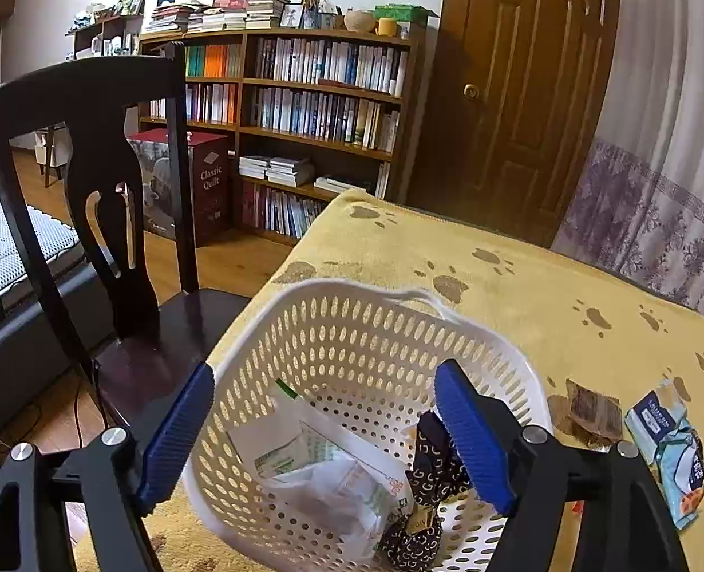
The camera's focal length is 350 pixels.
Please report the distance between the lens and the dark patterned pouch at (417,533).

The camera is 0.134 m from the dark patterned pouch at (417,533).

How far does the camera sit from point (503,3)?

1.097 m, roughly.

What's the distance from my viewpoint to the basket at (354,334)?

It's roughly 0.228 m from the lens.

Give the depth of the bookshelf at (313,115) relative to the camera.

Roughly 1.517 m from the viewpoint.

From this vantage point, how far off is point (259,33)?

That's 1.292 m.

